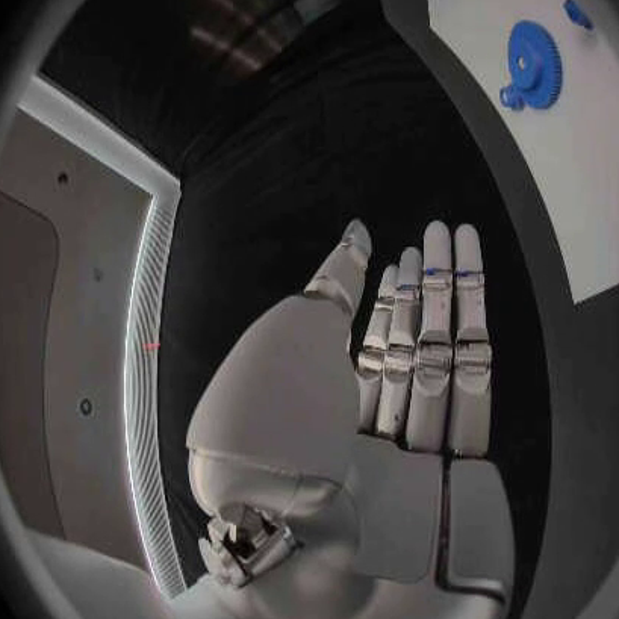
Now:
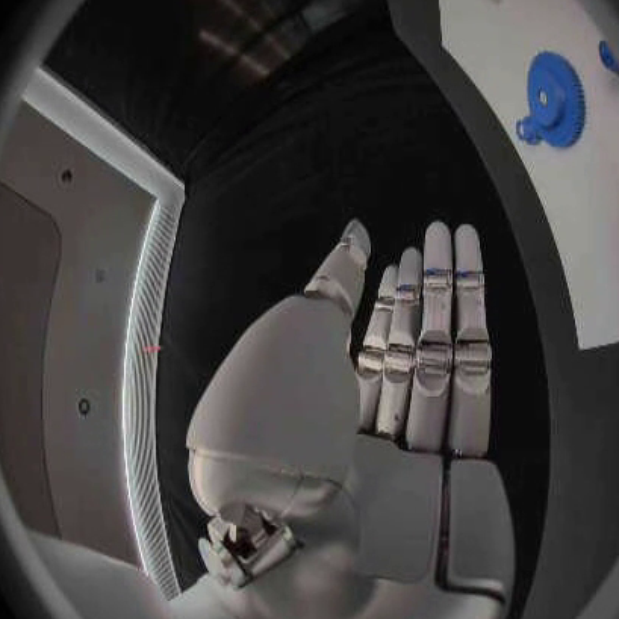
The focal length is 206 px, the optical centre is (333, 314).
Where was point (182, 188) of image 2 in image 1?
[177, 184]
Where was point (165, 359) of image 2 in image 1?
[165, 355]
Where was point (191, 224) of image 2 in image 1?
[188, 220]
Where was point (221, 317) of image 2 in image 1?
[220, 309]
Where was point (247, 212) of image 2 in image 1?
[244, 205]
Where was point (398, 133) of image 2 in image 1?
[394, 122]
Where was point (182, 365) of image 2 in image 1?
[182, 360]
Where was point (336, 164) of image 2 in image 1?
[332, 153]
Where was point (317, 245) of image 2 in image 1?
[314, 234]
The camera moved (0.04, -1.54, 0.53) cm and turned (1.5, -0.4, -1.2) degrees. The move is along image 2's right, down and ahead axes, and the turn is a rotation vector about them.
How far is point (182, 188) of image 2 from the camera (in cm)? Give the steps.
Match in image 1: (177, 184)
Lens distortion: too large to triangulate
Depth ≈ 133.8 cm
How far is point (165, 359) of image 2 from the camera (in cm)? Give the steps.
Match in image 1: (165, 355)
Lens distortion: too large to triangulate
Depth ≈ 119.7 cm
